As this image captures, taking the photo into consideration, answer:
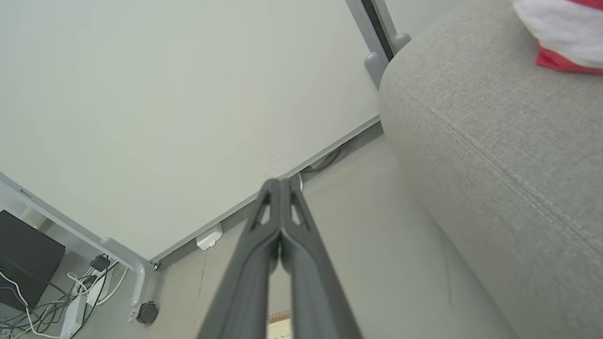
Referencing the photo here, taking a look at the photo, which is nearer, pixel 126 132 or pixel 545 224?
pixel 545 224

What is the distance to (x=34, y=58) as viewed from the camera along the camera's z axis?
572 mm

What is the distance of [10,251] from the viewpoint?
1425 mm

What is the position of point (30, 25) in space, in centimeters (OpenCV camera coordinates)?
(-56.2, -30.0, 53.8)

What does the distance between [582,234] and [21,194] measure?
1.111 m

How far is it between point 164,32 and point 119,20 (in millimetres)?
92

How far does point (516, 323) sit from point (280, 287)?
0.497m

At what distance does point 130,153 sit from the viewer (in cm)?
73.5

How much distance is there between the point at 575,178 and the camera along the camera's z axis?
17.9cm

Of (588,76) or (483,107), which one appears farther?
(483,107)

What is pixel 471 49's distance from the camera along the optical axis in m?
0.305

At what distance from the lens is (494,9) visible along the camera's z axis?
1.062 ft

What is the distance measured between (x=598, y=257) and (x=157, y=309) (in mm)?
1029

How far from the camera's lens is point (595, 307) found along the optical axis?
0.157 m

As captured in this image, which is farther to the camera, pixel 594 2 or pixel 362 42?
pixel 362 42

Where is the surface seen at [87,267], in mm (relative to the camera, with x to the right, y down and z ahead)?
(-1150, 528, 1443)

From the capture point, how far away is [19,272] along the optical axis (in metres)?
1.391
